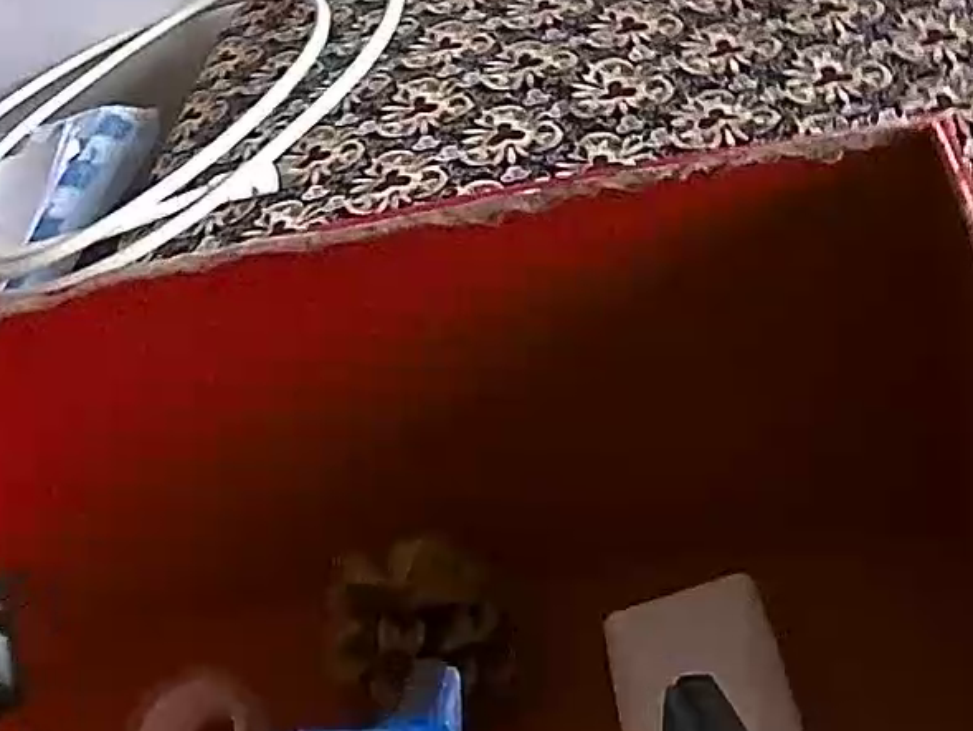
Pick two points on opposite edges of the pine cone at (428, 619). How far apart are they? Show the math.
Actual span: about 4.3 cm
Opposite edges: (329, 635), (498, 608)
Apparent span = sqrt((498 - 329)^2 + (635 - 608)^2) = 171 px
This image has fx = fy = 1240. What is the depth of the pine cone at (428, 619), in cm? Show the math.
Distance from the camera = focal length * actual span / apparent span = 1240 * 4.3 / 171 = 31.2 cm
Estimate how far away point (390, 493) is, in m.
0.32
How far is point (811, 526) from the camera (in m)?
0.32
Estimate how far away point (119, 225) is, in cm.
49.1
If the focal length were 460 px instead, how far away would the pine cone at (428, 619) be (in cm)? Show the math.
Distance from the camera = focal length * actual span / apparent span = 460 * 4.3 / 171 = 11.6 cm
